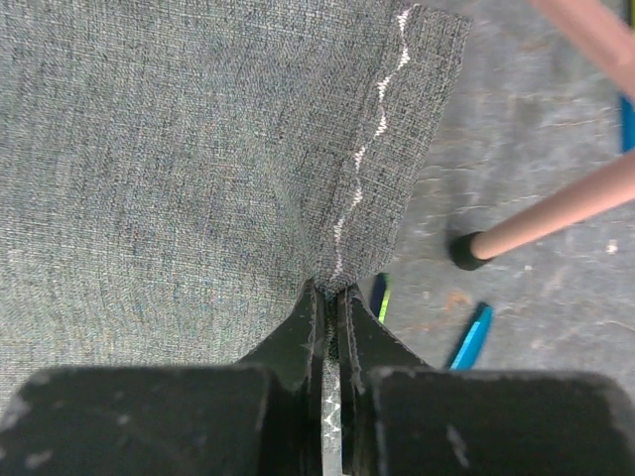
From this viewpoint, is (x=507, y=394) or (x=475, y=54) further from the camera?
(x=475, y=54)

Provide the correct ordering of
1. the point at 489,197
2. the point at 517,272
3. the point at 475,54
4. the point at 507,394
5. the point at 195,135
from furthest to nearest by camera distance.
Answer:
1. the point at 517,272
2. the point at 489,197
3. the point at 475,54
4. the point at 195,135
5. the point at 507,394

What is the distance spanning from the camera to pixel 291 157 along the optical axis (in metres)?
0.178

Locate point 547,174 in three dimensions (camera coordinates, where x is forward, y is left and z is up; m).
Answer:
(0.250, -0.138, 0.038)

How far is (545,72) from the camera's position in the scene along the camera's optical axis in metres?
0.232

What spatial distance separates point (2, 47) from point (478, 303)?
0.846 ft

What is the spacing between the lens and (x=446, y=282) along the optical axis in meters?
0.248

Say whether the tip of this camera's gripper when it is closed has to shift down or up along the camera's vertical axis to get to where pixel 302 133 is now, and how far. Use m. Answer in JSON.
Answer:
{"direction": "up", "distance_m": 0.060}

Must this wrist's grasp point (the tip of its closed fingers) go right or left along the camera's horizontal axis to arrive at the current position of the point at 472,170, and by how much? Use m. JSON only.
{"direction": "right", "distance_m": 0.081}

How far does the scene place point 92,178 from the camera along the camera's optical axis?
0.168 meters

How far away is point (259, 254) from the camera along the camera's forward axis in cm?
18.3

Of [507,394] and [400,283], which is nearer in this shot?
[507,394]

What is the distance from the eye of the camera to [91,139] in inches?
6.51

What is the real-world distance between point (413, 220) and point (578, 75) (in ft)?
0.426

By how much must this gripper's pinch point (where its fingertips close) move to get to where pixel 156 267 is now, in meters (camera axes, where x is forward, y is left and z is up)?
(0.029, 0.071, 0.005)

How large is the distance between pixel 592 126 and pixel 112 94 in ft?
0.850

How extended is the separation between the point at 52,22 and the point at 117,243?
82 mm

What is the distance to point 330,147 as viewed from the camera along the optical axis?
17.5 centimetres

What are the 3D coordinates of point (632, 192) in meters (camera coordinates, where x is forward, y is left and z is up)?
(0.122, -0.094, 0.013)

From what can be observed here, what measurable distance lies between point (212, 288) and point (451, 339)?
155 millimetres

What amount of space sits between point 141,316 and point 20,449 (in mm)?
163

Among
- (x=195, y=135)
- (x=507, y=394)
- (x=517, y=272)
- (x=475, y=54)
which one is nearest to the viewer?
(x=507, y=394)

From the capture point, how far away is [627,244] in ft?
0.938

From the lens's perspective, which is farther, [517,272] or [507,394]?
[517,272]

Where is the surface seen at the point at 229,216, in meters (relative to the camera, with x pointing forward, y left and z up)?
(0.179, 0.036, 0.009)

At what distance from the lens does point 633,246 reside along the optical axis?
28.8 cm

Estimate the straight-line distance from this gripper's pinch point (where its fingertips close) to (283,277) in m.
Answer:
0.042
